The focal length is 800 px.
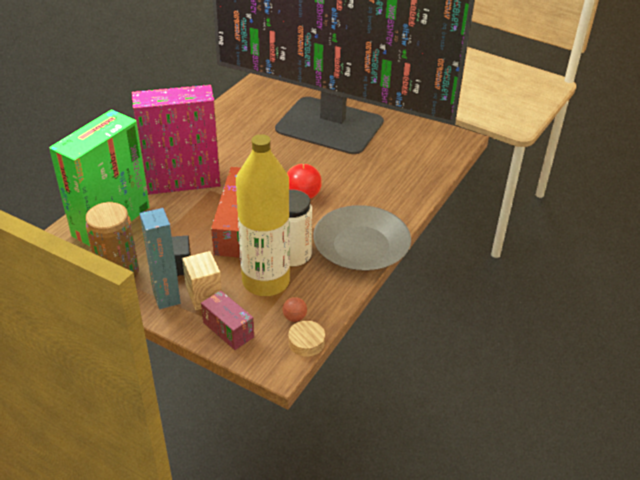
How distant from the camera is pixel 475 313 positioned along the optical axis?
2.394m

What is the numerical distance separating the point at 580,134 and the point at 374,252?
1.887 m

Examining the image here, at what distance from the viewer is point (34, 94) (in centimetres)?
326.5

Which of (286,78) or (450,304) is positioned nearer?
(286,78)

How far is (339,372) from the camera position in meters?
2.215

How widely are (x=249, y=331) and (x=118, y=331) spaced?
57.5 cm

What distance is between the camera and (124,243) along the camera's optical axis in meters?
1.400

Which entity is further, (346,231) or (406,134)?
(406,134)

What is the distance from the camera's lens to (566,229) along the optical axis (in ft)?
8.837

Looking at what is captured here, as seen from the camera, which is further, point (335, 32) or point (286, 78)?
point (286, 78)

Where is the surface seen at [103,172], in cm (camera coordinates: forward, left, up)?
(146.8, 39.8, 12.4)

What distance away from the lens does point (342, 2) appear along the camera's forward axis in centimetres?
164.9

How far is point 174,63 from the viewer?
3.478m

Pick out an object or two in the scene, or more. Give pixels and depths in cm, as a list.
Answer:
- plate (362, 237): 156.6 cm
- box (160, 257): 134.0 cm

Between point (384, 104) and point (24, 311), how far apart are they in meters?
1.071

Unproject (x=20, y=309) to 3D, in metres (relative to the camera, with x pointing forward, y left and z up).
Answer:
(0.873, 0.327, -0.076)

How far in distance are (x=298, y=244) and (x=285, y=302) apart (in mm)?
128

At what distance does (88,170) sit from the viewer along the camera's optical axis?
56.40 inches
